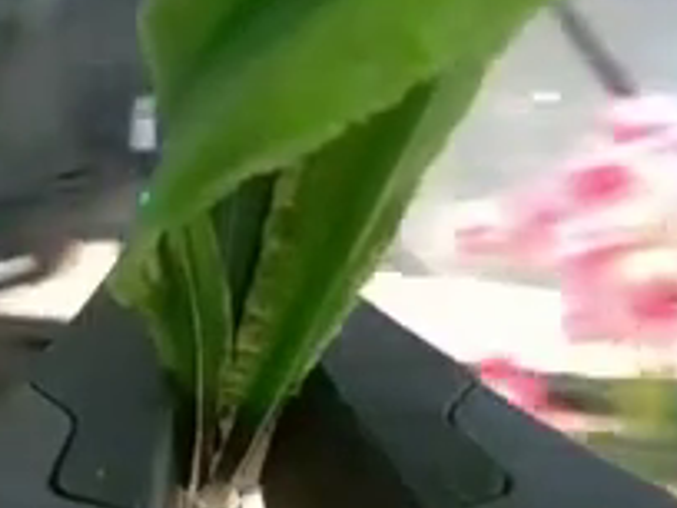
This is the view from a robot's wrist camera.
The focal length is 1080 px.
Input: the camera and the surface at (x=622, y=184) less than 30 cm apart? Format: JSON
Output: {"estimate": false}
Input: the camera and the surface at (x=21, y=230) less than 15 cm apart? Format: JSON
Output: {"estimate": false}
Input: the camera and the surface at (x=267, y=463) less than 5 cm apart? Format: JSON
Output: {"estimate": false}
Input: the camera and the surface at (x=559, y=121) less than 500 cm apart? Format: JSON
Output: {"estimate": true}
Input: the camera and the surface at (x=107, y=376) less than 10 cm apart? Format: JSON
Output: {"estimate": true}
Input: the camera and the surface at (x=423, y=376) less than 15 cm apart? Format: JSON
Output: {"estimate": true}
